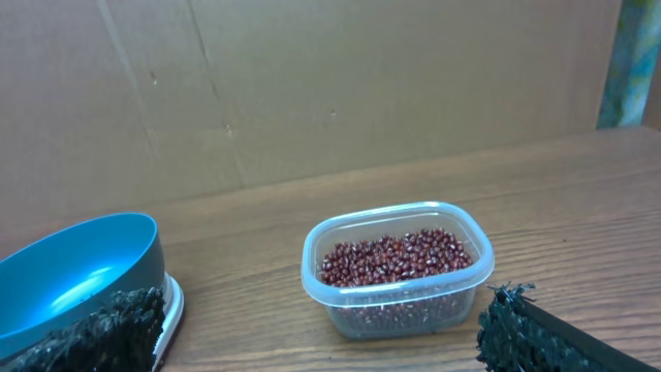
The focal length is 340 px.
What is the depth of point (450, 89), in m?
0.587
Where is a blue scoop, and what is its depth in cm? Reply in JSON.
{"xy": [97, 258], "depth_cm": 38.3}
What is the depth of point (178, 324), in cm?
35.5
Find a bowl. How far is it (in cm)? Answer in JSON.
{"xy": [414, 306], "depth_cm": 26.3}
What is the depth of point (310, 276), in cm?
28.0
